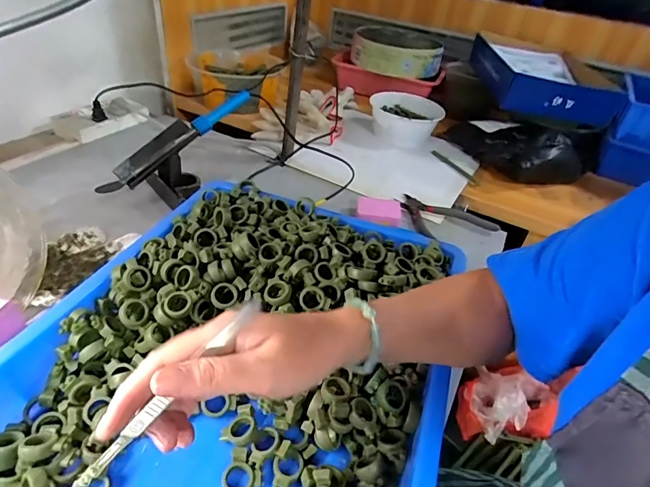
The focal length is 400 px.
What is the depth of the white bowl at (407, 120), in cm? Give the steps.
Edge pixels: (372, 115), (445, 115)
Real span across the view: about 17.5 cm
Span in pixels = 445 - 372 = 73 px
Depth = focal length * real span / span in pixels = 400 * 17.5 / 73 = 95.9 cm
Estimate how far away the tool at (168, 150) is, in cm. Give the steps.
Edge pixels: (106, 193), (239, 92)
Real span across the view: about 27.1 cm
Span in pixels = sqrt((239 - 106)^2 + (193 - 92)^2) = 167 px
Depth = focal length * real span / span in pixels = 400 * 27.1 / 167 = 64.9 cm
